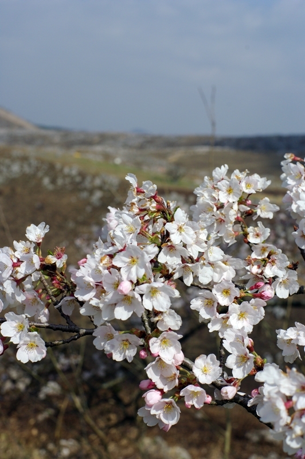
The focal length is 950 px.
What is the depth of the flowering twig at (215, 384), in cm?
100.0
